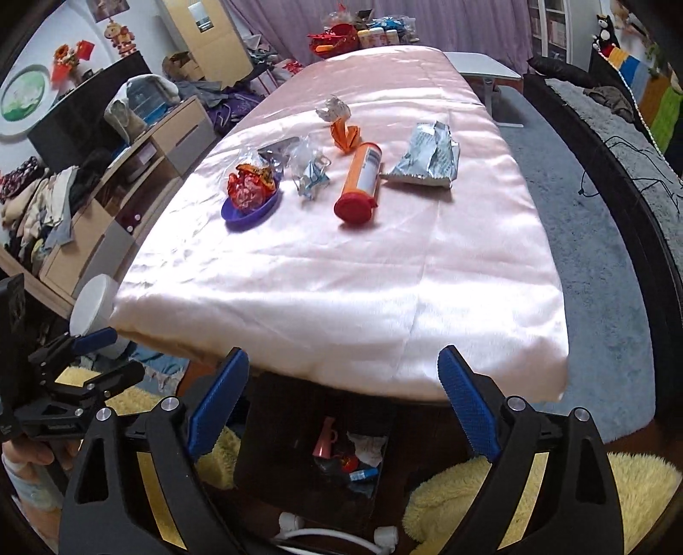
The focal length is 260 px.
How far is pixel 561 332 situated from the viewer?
125 millimetres

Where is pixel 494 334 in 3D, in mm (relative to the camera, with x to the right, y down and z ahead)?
(95, 33, 140)

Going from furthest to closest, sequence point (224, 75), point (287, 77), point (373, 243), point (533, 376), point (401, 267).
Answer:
point (287, 77), point (224, 75), point (373, 243), point (401, 267), point (533, 376)

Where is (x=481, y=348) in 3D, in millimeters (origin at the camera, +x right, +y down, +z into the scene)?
(85, 41, 140)

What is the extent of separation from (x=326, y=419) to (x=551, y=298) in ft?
1.553

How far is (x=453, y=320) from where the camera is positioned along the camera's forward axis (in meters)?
0.154

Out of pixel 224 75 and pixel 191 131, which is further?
pixel 224 75

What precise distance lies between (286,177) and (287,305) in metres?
0.183

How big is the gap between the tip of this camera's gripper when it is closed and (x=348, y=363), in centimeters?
4.3

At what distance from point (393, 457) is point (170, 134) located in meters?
1.881

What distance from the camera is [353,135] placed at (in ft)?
0.947

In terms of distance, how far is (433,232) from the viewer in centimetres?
19.7

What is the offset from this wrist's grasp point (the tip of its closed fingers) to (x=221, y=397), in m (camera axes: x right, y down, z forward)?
(-0.044, 0.005, -0.049)

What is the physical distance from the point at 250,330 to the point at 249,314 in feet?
0.044

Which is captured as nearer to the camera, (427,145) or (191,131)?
(427,145)

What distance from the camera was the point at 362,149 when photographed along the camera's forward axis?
0.808 feet

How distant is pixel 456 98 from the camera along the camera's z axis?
32.3cm

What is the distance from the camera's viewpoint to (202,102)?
1.398m

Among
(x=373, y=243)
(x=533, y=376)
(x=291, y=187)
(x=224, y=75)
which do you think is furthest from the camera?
(x=224, y=75)

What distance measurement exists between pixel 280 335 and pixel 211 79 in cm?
232.4

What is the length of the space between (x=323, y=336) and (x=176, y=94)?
196.3cm

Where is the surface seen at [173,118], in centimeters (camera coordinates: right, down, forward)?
(-106.1, -103.6, 117.9)

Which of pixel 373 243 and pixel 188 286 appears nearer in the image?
pixel 373 243

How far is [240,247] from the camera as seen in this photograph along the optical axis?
0.257 meters

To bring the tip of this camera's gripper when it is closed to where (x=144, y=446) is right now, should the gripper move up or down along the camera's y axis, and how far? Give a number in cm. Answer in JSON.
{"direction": "down", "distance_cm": 1.7}

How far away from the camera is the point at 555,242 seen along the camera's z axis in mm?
552

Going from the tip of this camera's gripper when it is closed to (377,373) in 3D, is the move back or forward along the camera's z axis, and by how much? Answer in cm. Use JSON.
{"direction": "forward", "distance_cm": 3.0}
